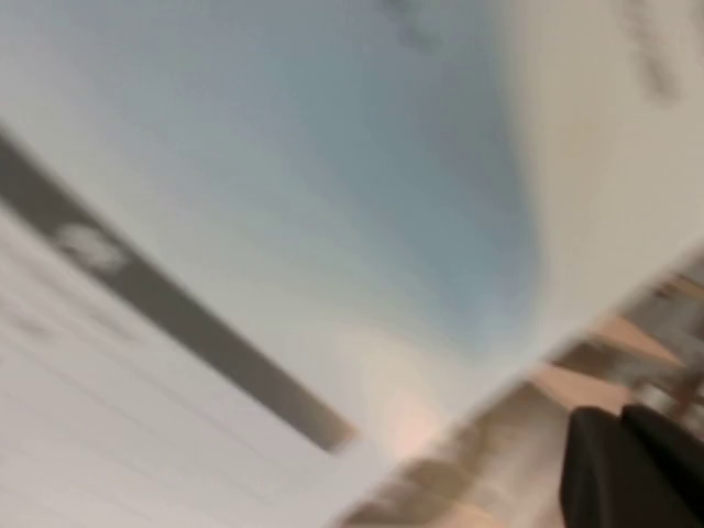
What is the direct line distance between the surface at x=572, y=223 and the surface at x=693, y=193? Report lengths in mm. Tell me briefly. That's roughly 25 mm.
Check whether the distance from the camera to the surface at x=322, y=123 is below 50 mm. no
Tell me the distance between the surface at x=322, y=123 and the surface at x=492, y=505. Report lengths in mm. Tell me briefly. Straight line: 100 mm.
